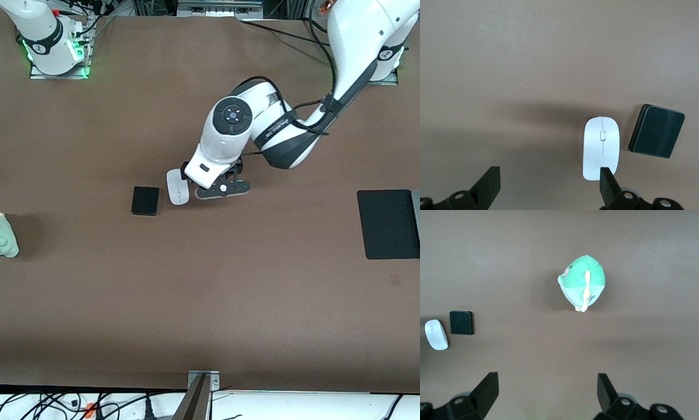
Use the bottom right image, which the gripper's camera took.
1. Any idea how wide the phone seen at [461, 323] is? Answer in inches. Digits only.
3
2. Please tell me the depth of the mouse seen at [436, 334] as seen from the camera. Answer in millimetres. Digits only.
581
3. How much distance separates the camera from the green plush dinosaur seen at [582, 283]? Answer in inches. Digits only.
15
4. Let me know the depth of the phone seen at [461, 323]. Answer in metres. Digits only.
0.58
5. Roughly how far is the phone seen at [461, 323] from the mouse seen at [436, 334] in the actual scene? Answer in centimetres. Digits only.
10
